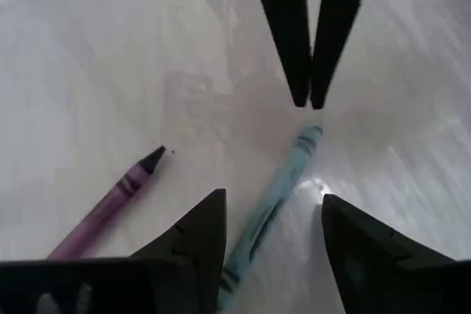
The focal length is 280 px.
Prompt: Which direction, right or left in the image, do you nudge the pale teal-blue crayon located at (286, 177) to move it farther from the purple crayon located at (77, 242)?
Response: Right

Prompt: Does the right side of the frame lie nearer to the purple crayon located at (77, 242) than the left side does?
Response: No

